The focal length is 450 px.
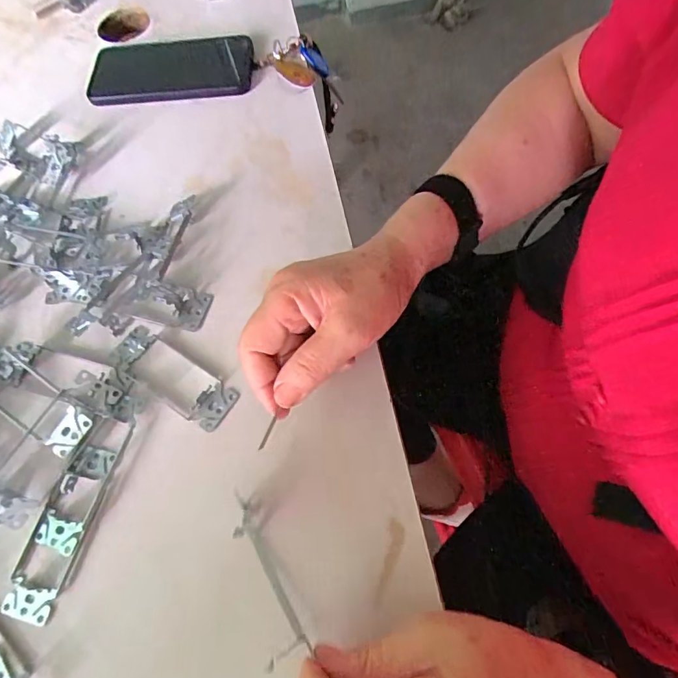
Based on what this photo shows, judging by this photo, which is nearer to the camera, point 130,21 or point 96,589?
point 96,589

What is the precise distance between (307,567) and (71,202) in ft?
1.210

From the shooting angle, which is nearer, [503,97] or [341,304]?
[341,304]

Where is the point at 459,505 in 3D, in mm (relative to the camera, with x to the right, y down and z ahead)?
(186, 256, 700)

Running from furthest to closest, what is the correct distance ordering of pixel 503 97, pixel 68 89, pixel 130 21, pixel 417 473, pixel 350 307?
pixel 417 473 → pixel 130 21 → pixel 68 89 → pixel 503 97 → pixel 350 307

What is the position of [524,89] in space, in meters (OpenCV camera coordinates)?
(0.141, -0.190, 0.333)

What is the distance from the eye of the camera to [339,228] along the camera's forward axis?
0.387 meters

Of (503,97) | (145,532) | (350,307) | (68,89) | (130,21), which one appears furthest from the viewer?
(130,21)

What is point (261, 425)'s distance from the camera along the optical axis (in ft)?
1.062

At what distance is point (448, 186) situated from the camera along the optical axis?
317mm

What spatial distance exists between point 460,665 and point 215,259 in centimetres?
32.0

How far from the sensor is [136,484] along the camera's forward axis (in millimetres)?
319

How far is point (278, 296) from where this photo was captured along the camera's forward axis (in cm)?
27.8

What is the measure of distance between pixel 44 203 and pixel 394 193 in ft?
3.817

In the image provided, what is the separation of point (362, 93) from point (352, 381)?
1.341m

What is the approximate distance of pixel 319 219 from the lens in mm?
398

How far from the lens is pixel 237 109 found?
441 mm

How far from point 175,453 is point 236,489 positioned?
0.167 ft

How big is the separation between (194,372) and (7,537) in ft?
0.518

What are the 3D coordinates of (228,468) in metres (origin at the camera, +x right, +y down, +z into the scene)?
(-0.075, 0.088, 0.318)

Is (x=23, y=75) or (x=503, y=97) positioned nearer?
(x=503, y=97)

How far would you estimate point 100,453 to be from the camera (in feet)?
1.085

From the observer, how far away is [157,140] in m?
0.435
